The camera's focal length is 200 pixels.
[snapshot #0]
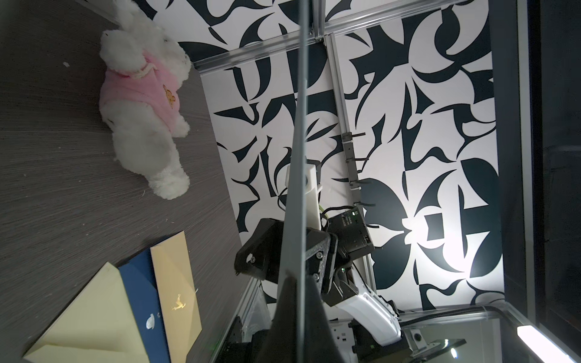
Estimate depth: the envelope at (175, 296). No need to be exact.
38 cm

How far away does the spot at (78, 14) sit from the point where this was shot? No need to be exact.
33 cm

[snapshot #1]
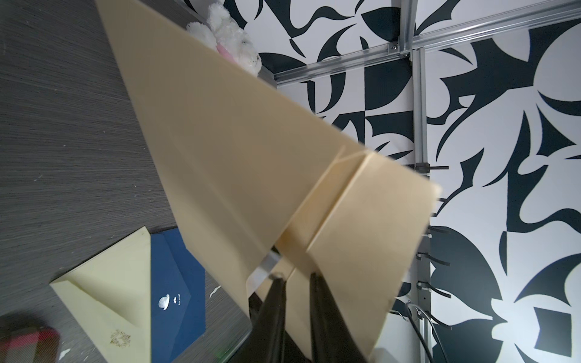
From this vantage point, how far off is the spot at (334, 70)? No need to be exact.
67 cm

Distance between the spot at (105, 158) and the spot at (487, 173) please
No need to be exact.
80 cm

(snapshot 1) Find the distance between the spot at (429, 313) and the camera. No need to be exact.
55 cm

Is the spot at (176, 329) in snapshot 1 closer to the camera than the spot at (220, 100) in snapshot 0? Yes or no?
yes

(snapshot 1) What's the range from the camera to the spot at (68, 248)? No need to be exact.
25 cm

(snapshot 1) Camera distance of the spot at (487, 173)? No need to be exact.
52 cm

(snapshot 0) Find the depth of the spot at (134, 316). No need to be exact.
32 cm

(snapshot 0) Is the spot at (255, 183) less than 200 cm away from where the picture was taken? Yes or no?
yes

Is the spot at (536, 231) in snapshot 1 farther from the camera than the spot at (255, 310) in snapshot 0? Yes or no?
no

